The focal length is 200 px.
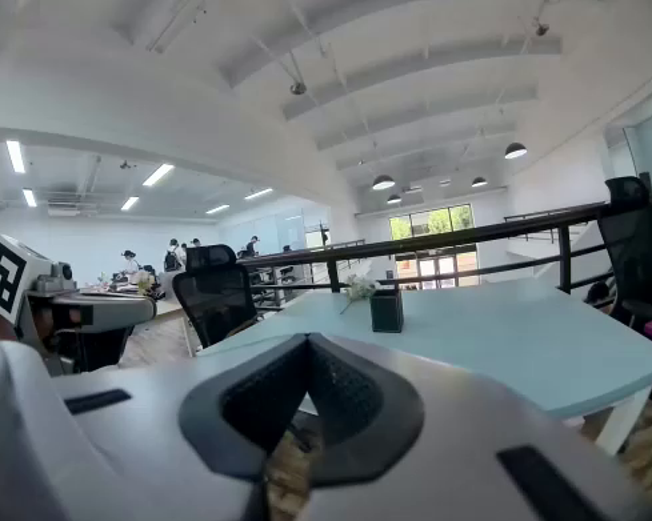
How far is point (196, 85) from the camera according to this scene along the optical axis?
1.792m

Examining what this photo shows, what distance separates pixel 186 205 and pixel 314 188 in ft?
12.912

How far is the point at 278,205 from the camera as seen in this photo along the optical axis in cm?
576.9

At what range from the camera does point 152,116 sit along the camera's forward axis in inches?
54.35

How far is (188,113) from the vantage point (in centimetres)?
176.5

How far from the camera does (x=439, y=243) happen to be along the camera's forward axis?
1.042m

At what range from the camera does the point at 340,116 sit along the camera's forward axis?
12.618 feet

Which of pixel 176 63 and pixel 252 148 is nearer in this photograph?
pixel 176 63

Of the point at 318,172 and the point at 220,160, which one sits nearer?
the point at 220,160

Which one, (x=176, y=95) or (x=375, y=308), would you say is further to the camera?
(x=176, y=95)

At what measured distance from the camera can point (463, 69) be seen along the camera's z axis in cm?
244.0

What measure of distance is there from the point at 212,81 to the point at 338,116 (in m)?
2.761

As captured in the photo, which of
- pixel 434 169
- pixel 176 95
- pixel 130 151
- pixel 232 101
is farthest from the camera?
pixel 434 169

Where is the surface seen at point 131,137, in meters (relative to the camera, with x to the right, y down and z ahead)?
(-1.902, -1.150, 1.226)

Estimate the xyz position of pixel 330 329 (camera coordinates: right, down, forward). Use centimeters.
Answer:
(1.7, 25.7, 74.2)

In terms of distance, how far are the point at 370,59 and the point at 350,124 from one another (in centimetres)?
185.5

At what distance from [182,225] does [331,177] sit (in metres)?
4.806

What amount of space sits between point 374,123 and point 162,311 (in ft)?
17.555

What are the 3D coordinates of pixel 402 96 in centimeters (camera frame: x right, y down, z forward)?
(169.0, -336.4, 331.7)

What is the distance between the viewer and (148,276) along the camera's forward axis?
4.307 feet

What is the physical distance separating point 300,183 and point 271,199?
193.9cm

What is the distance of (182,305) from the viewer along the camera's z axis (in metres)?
0.966

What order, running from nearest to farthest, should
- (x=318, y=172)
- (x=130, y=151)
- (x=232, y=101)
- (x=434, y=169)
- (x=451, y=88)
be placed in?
1. (x=130, y=151)
2. (x=232, y=101)
3. (x=451, y=88)
4. (x=318, y=172)
5. (x=434, y=169)
